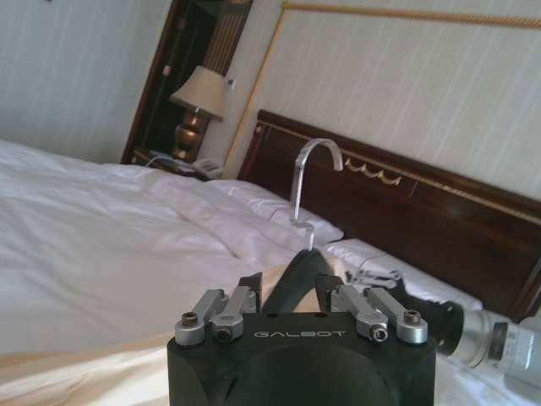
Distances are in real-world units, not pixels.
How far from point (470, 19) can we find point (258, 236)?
5.468ft

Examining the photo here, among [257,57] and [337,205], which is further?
[257,57]

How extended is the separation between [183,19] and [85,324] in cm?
367.3

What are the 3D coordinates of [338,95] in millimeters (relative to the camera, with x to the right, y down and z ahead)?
(432, -736, 2172)

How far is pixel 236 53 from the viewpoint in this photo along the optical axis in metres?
2.770

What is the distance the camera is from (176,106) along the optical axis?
359.2 cm

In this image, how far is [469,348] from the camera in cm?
38.5

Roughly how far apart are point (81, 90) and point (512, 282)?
365.7cm

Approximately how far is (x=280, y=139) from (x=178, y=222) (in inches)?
53.01

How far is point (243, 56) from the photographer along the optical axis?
8.899 feet

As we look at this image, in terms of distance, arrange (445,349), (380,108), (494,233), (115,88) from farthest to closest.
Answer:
(115,88)
(380,108)
(494,233)
(445,349)

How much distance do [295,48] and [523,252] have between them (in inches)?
74.97

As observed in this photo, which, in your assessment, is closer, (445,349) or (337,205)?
(445,349)

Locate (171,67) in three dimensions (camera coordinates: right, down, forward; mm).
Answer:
(-1083, -1505, 3544)

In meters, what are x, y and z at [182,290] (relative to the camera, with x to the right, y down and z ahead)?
(-0.202, 0.185, 0.743)

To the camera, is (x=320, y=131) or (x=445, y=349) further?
(x=320, y=131)

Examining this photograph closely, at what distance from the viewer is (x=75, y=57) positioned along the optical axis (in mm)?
3006

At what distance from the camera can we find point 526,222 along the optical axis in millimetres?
1496

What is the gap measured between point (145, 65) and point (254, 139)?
1880 mm

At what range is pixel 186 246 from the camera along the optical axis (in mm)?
976

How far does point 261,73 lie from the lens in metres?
2.572

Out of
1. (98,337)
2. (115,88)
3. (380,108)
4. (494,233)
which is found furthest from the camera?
(115,88)

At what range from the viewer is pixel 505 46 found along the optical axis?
1.661 m
